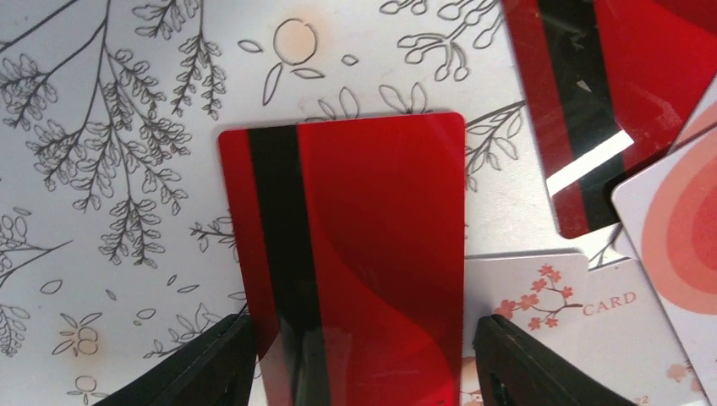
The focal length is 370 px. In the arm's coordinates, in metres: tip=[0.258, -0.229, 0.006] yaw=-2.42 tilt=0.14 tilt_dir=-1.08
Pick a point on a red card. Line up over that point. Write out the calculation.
Red card: at (344, 188)
Going straight down, the gripper lands at: (367, 334)
Error right in the picture ≈ -0.005 m
Error up in the picture ≈ 0.039 m
Picture right, in the arm's axes = (cos(yaw), sin(yaw)) = (cos(-2.42), sin(-2.42)) = (-0.751, -0.661)
Picture up, in the arm's axes = (-sin(yaw), cos(yaw)) = (0.661, -0.751)
Move = error right * picture right + error up * picture up = -0.005 * (-0.751, -0.661) + 0.039 * (0.661, -0.751) = (0.030, -0.026) m
Goal = tip + move = (0.258, -0.229) + (0.030, -0.026) = (0.288, -0.255) m
Distance to move = sqrt(0.030^2 + (-0.026)^2) = 0.040 m
Lined up already (within 0.02 m)? 0.040 >= 0.02, so no
